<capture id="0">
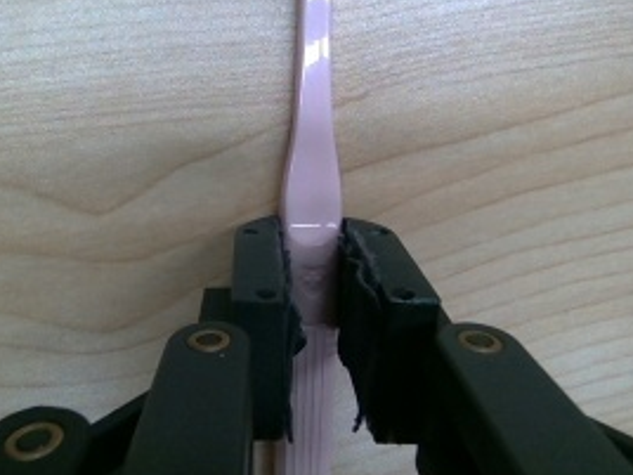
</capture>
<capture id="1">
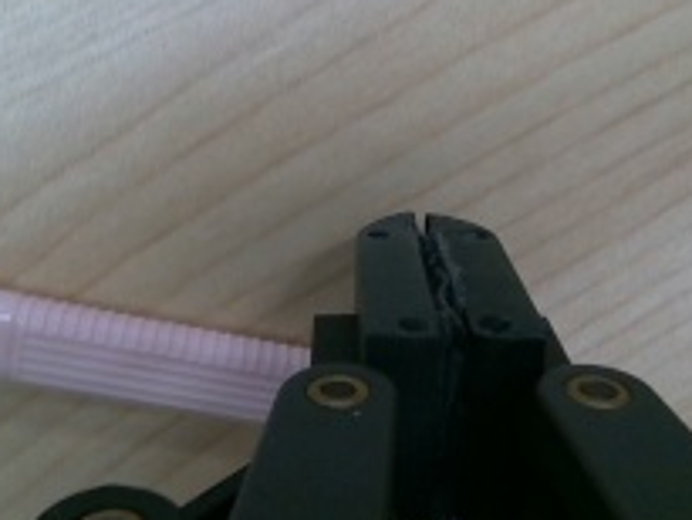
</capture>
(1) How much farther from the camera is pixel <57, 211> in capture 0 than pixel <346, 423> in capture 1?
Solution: 28 mm
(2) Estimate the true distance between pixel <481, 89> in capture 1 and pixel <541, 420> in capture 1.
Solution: about 55 mm
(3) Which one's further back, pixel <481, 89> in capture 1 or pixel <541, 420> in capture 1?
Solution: pixel <481, 89> in capture 1
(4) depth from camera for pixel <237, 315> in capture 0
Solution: about 74 mm
